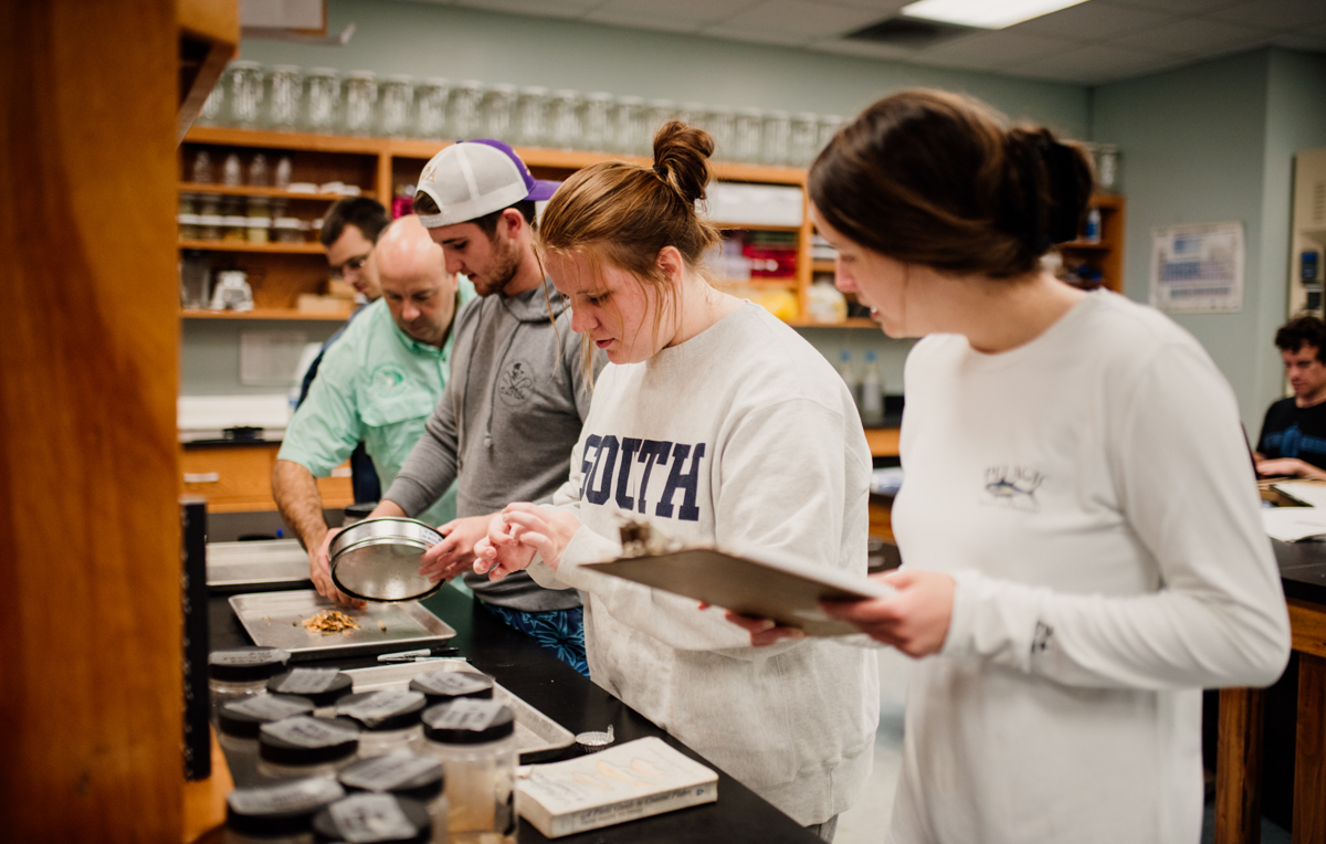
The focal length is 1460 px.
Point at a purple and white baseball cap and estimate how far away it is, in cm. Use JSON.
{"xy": [477, 181], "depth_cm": 242.4}
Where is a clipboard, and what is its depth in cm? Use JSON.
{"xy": [748, 584], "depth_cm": 132.4}
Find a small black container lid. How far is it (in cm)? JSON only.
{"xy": [396, 776], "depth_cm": 130.0}
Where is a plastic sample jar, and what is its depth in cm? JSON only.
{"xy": [305, 748], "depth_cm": 135.4}
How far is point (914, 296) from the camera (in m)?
1.465
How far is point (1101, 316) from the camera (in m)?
1.390
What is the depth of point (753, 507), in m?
1.651
